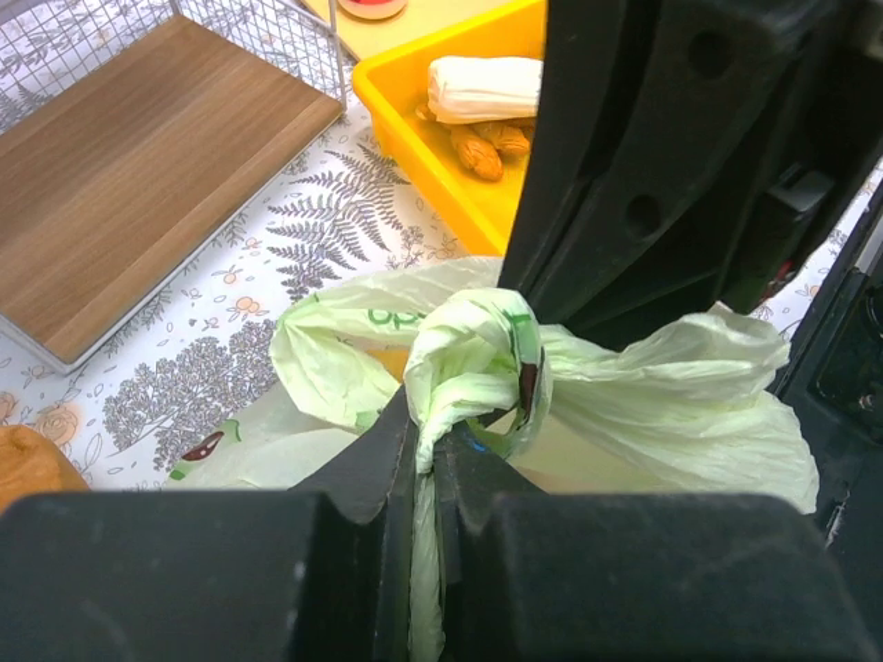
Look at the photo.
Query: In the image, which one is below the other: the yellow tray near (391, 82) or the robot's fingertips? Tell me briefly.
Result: In the image, the robot's fingertips are below the yellow tray near (391, 82).
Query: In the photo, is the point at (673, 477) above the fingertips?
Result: Nope.
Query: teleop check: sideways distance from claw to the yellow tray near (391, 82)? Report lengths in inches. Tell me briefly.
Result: 1.3 inches to the left.
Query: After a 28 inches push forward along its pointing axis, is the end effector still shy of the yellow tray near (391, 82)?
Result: Nope
